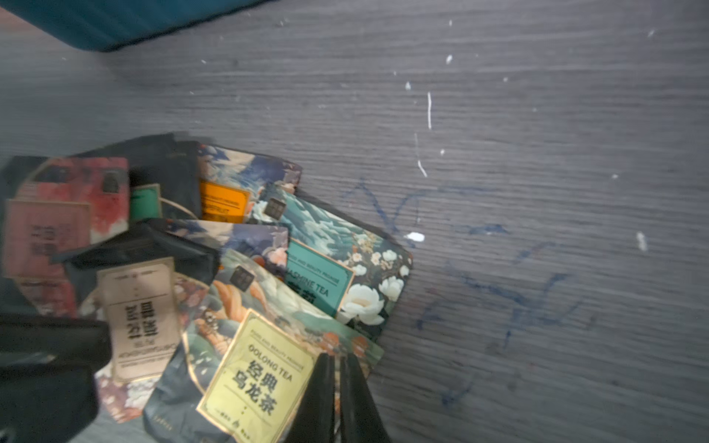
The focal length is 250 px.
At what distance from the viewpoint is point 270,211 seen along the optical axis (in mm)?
118

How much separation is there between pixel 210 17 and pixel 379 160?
0.132 meters

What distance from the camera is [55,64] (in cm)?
17.9

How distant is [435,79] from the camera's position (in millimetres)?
114

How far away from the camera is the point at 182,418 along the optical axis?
0.337 ft

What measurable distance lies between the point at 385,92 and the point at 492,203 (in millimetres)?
68

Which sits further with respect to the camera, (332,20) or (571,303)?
(332,20)

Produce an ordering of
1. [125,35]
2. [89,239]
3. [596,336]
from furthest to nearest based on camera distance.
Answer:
[125,35], [89,239], [596,336]

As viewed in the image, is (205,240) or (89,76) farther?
(89,76)

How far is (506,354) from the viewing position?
96 mm

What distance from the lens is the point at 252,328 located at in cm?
10.2

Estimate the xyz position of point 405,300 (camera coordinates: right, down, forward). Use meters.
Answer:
(0.026, 0.031, 0.107)

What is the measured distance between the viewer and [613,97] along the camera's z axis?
97mm

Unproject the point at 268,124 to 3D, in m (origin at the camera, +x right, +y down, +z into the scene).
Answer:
(-0.040, -0.049, 0.132)

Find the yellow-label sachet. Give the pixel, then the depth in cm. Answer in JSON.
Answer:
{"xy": [260, 379], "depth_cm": 9.9}

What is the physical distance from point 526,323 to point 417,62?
11.5 cm

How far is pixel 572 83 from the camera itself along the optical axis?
0.101m

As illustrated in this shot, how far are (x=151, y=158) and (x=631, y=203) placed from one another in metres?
0.205
